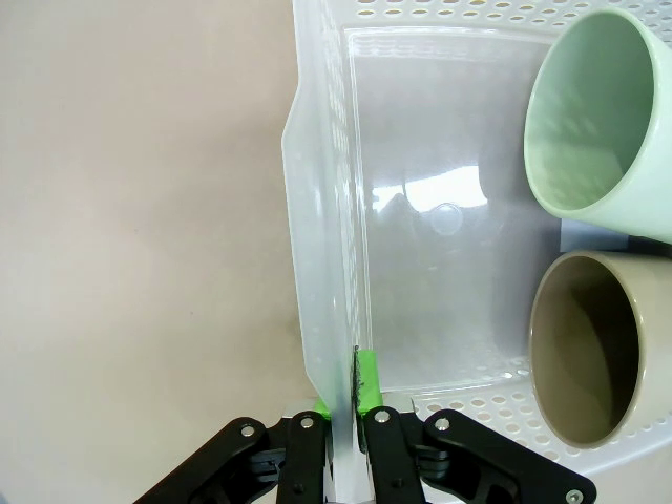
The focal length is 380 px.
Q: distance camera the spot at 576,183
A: 134 mm
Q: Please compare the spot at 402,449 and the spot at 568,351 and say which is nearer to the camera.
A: the spot at 402,449
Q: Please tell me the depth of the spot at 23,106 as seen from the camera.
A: 166 mm
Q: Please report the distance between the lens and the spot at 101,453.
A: 224 mm
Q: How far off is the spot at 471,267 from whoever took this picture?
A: 176 mm
